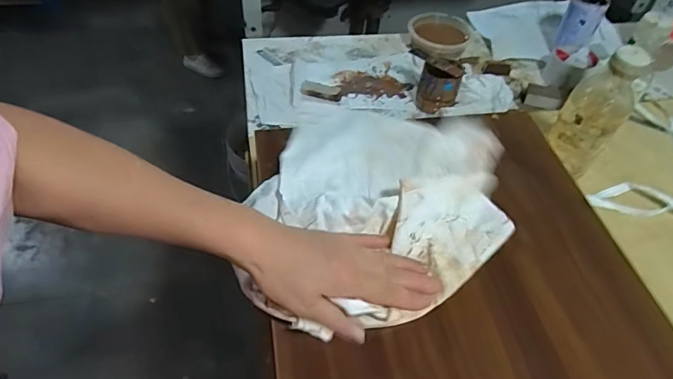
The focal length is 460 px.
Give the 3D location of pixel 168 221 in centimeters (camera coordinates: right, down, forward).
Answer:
(-12.8, 2.4, 35.1)

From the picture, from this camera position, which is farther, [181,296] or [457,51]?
[181,296]

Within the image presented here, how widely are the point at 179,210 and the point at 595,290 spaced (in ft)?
1.28

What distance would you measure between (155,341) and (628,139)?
134.9 centimetres

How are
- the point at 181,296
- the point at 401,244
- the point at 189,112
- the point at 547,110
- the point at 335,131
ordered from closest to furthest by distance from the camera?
the point at 401,244 → the point at 335,131 → the point at 547,110 → the point at 181,296 → the point at 189,112

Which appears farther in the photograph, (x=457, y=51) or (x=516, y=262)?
(x=457, y=51)

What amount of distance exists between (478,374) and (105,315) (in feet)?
4.33

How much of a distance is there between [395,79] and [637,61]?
1.297ft

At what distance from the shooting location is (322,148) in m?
0.52

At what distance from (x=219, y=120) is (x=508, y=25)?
1429 mm

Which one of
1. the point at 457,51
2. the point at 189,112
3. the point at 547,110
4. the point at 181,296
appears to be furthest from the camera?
the point at 189,112

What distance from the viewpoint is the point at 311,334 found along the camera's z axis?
1.267ft

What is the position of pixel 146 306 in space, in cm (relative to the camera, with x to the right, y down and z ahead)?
(-60.0, 36.8, 146.2)

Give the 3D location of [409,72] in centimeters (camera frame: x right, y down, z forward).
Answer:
(13.6, -21.8, 86.1)

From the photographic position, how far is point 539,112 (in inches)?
31.87

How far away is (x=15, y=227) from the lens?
1.58 metres

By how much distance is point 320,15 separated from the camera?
143.5 centimetres

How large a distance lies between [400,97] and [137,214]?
56.9cm

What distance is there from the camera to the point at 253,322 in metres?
1.48

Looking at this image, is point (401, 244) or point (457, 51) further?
point (457, 51)

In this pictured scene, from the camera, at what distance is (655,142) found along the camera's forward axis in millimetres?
745

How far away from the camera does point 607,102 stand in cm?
59.0

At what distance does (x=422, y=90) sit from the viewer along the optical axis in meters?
0.77
